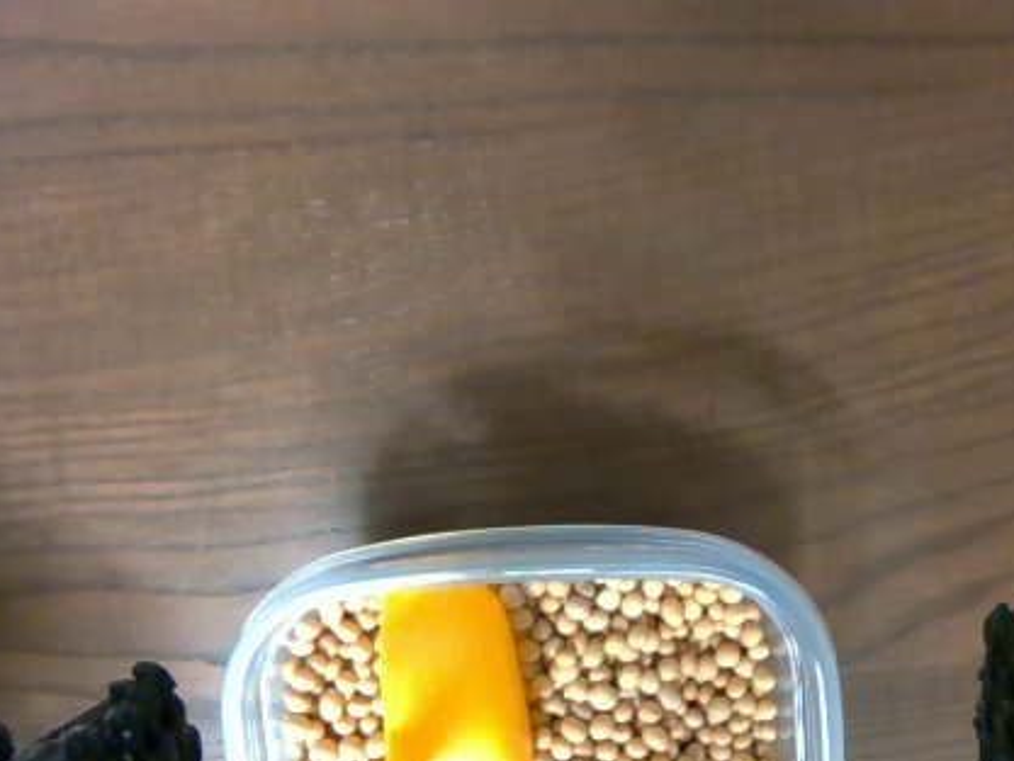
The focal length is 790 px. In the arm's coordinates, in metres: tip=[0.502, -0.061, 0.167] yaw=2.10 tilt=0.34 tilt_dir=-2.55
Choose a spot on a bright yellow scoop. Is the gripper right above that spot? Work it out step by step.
Bright yellow scoop: at (453, 696)
Going straight down, the gripper lands at: (568, 534)
Error right in the image ≈ -0.029 m
Error up in the image ≈ -0.039 m
Image right, in the arm's axes = (cos(yaw), sin(yaw)) = (cos(2.10), sin(2.10)) = (-0.505, 0.863)
Image up, in the arm's axes = (-sin(yaw), cos(yaw)) = (-0.863, -0.505)
Move = error right × image right + error up × image up = -0.029 × (-0.505, 0.863) + (-0.039) × (-0.863, -0.505) = (0.048, -0.005) m
Goal = tip + move = (0.502, -0.061) + (0.048, -0.005) = (0.550, -0.066) m
Distance to move = √(0.048² + (-0.005)²) = 0.048 m
Lined up (within 0.02 m)? 0.048 ≥ 0.02, so no
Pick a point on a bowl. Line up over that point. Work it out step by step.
Bowl: at (480, 557)
Going straight down, the gripper lands at: (568, 534)
Error right in the image ≈ -0.022 m
Error up in the image ≈ -0.007 m
Image right, in the arm's axes = (cos(yaw), sin(yaw)) = (cos(2.10), sin(2.10)) = (-0.505, 0.863)
Image up, in the arm's axes = (-sin(yaw), cos(yaw)) = (-0.863, -0.505)
Move = error right × image right + error up × image up = -0.022 × (-0.505, 0.863) + (-0.007) × (-0.863, -0.505) = (0.017, -0.015) m
Goal = tip + move = (0.502, -0.061) + (0.017, -0.015) = (0.519, -0.076) m
Distance to move = √(0.017² + (-0.015)²) = 0.023 m
Already lined up (within 0.02 m)? 0.023 ≥ 0.02, so no
